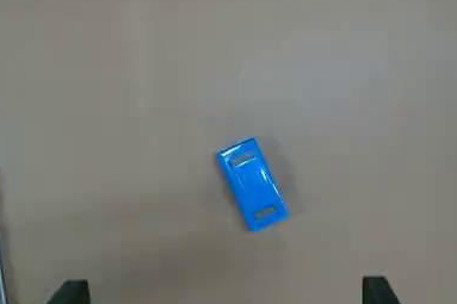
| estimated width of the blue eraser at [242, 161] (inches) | 1.9 |
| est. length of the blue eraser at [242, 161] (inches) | 4.3 |
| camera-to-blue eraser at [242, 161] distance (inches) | 22.3 |
